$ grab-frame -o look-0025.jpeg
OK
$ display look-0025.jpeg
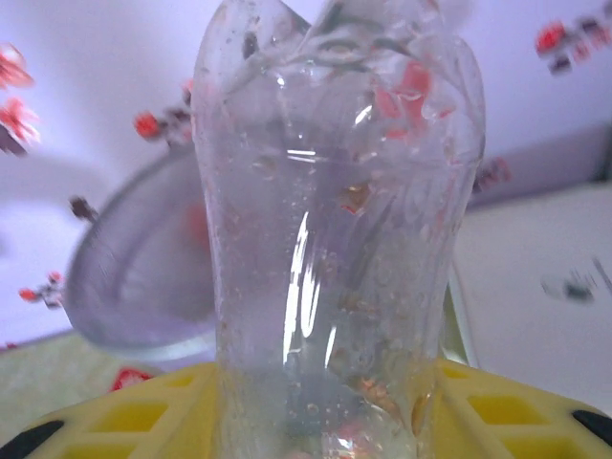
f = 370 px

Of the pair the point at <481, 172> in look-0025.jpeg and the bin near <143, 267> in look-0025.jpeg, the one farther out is the point at <481, 172> in look-0025.jpeg.
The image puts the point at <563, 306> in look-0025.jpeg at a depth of 34.7 cm.
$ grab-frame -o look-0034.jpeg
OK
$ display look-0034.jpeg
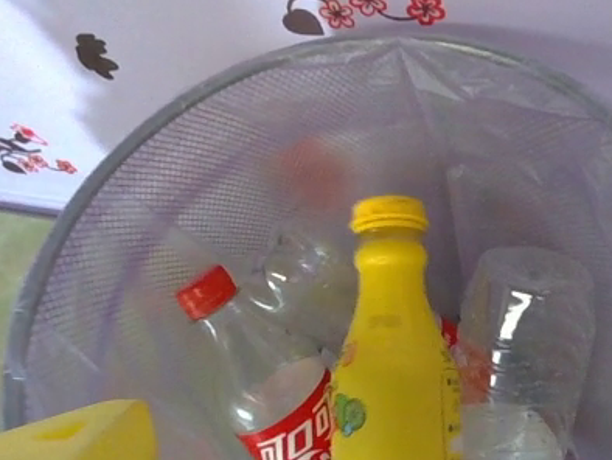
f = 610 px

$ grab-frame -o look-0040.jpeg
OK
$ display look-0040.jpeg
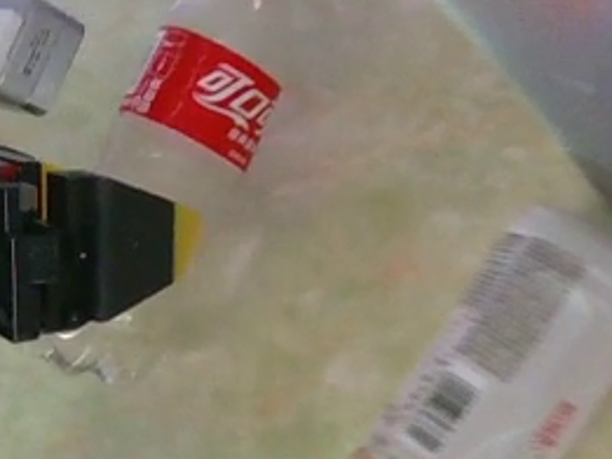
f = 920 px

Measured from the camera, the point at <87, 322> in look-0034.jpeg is 27.8 cm away.
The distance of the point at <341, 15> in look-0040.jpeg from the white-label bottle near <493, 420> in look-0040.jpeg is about 30.5 cm.
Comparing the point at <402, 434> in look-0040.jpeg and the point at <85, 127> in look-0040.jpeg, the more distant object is the point at <85, 127> in look-0040.jpeg.
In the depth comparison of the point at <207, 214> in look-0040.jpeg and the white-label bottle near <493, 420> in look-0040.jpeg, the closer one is the white-label bottle near <493, 420> in look-0040.jpeg.
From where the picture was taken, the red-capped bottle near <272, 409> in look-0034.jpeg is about 33.5 cm away.
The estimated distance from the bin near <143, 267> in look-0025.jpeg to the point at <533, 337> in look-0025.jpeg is 38.7 cm.
